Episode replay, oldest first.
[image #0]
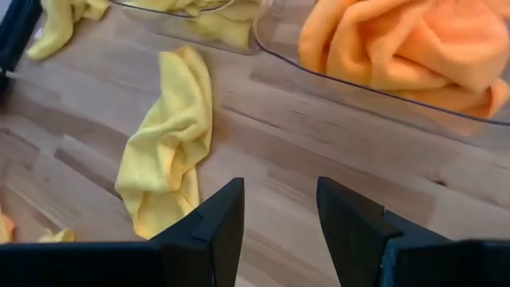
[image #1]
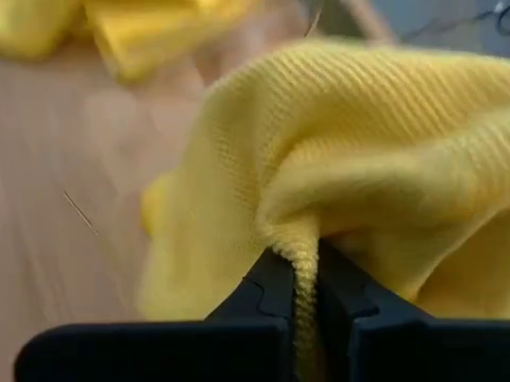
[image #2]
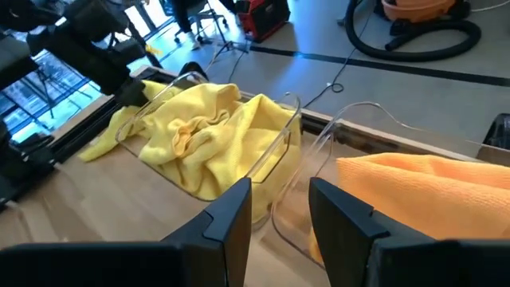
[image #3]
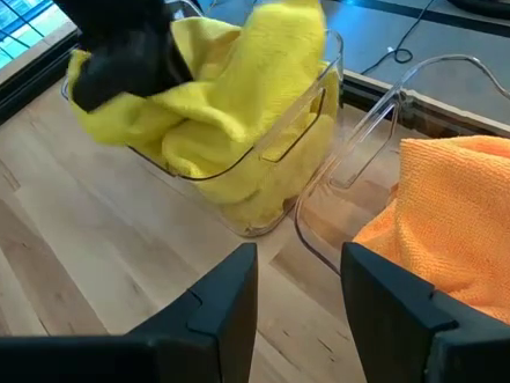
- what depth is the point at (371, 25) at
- Depth: 191.2 cm.
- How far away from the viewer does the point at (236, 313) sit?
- Approximately 6.8 cm.
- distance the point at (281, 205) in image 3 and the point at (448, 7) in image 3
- The distance is about 195.4 cm.
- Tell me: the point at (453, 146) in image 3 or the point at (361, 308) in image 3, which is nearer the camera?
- the point at (361, 308) in image 3
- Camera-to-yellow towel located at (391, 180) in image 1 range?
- 8.8 cm.
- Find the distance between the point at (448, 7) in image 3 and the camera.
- Maybe 179.4 cm.
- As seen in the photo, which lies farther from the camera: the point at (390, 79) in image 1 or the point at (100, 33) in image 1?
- I'd go with the point at (100, 33) in image 1.
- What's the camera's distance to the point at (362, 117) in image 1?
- 9.5 cm, roughly.
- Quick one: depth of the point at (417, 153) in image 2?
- Close to 32.3 cm.
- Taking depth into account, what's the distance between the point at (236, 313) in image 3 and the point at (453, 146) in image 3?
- The distance is about 18.3 cm.
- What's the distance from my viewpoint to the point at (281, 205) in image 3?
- 33.5 cm from the camera.
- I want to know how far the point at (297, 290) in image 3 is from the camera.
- About 29.9 cm from the camera.
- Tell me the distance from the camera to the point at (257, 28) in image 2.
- It's about 252.7 cm away.
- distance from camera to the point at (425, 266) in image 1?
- It's roughly 9.8 cm from the lens.
